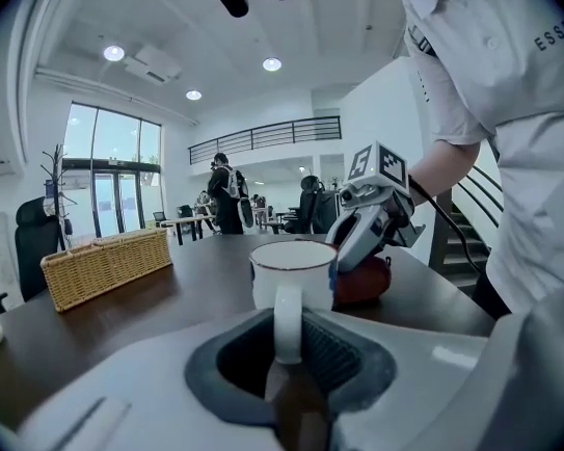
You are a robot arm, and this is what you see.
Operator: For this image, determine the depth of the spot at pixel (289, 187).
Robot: 214.9 inches.
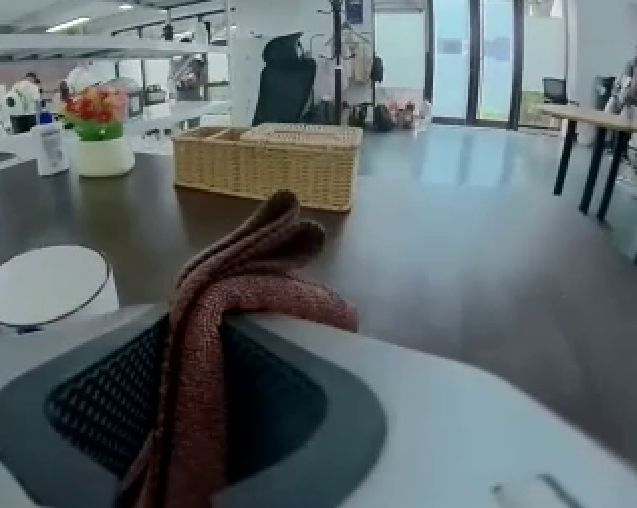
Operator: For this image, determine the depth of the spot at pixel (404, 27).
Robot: 165.6 inches.
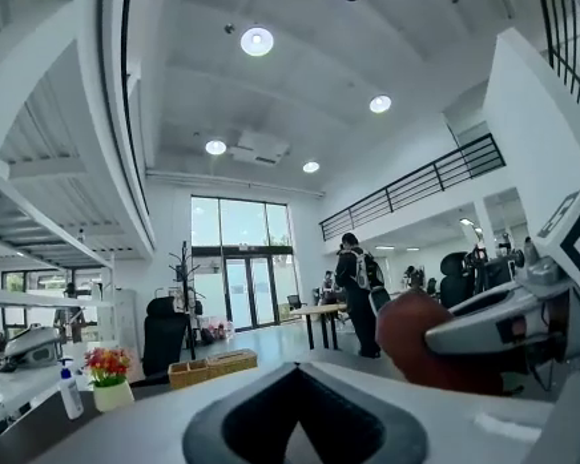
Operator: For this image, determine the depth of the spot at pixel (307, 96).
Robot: 171.7 inches.
